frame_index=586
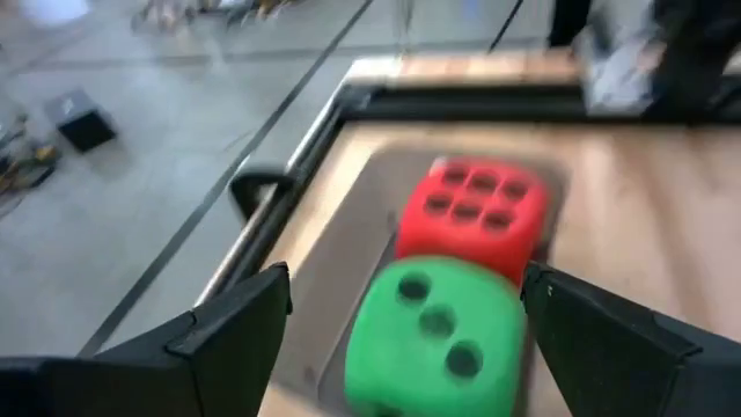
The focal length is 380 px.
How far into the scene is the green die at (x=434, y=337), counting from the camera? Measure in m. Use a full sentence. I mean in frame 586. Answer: The distance between the lens and the green die at (x=434, y=337) is 0.17 m.
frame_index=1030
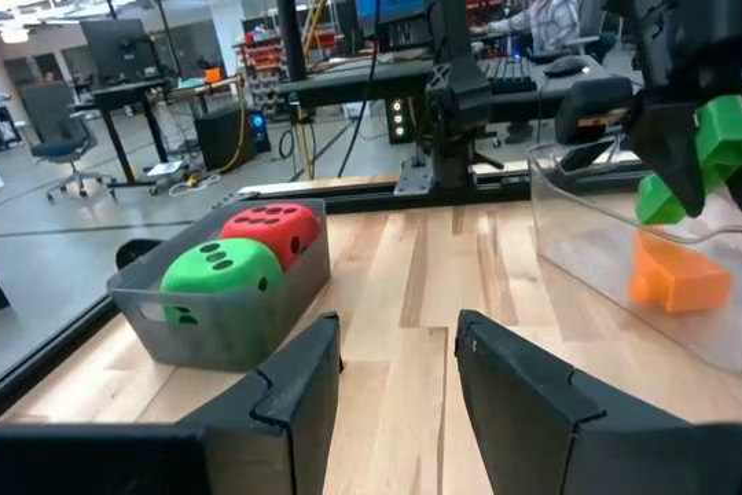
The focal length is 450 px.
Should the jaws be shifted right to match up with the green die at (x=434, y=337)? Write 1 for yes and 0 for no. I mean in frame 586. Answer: 1
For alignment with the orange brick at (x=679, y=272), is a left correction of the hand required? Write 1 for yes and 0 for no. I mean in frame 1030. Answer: 0
